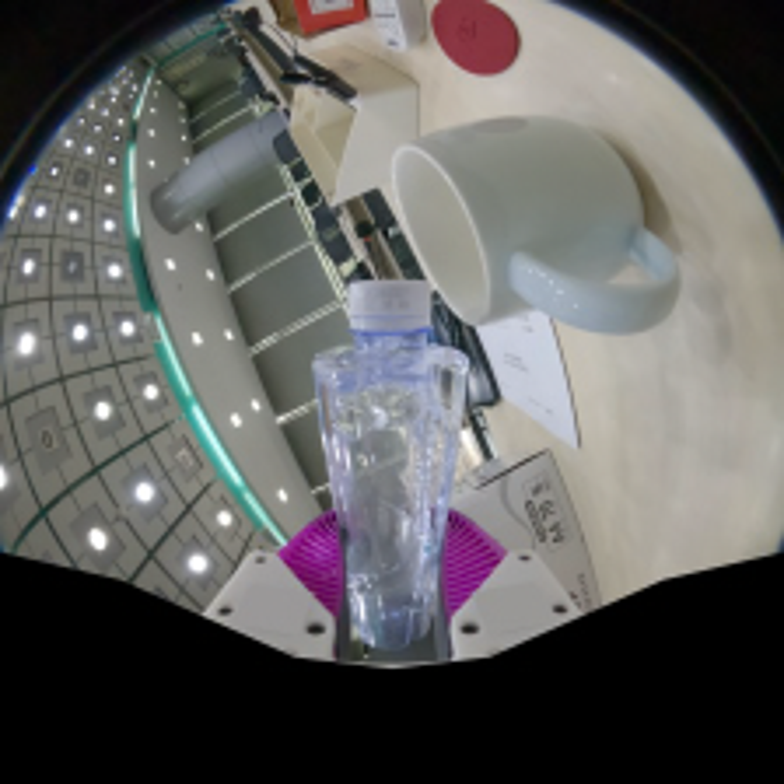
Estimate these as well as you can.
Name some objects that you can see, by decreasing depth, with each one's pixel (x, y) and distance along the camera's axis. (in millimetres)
1. cardboard box: [526, 505]; 337 mm
2. white paper sheet: [523, 351]; 314 mm
3. white mug: [505, 215]; 76 mm

